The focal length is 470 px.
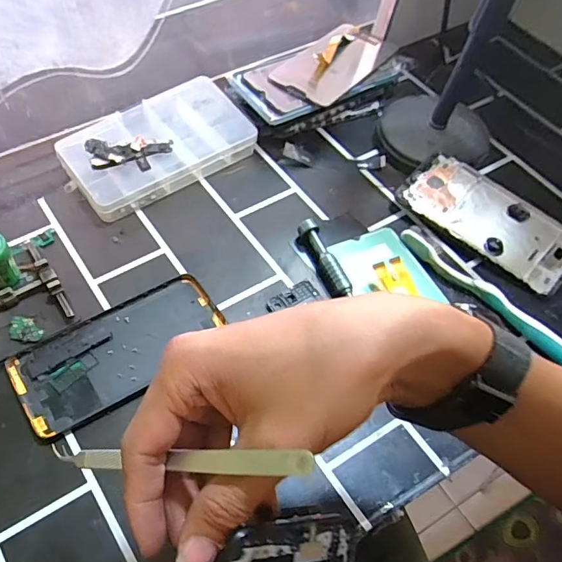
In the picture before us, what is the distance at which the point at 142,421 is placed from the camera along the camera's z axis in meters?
0.169

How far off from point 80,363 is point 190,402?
198mm

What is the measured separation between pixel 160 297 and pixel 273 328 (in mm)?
222

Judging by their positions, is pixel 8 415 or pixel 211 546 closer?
pixel 211 546

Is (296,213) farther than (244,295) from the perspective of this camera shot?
Yes

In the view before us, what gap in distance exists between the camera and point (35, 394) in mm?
311

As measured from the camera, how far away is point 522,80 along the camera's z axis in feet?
2.139

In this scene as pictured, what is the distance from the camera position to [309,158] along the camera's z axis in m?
0.492

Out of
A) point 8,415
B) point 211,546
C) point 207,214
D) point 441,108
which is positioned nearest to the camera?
point 211,546

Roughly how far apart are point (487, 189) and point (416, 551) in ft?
1.311

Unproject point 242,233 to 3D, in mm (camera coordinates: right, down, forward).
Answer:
(-38, -39, 430)

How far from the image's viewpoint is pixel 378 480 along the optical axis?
12.46 inches

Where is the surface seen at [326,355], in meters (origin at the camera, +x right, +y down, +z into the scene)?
(0.015, 0.027, 0.168)

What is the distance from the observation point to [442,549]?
3.442 ft

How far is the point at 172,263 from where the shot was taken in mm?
401

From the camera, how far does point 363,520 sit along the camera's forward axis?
29.8 cm

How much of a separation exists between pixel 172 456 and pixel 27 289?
0.782 ft

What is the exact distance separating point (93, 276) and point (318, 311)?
268 millimetres

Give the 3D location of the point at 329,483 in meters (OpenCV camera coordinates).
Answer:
(0.032, 0.139, 0.309)

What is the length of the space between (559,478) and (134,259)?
0.330 meters

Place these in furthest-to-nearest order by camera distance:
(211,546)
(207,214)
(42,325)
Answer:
1. (207,214)
2. (42,325)
3. (211,546)

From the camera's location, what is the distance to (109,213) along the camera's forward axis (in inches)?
16.64

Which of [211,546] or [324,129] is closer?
[211,546]
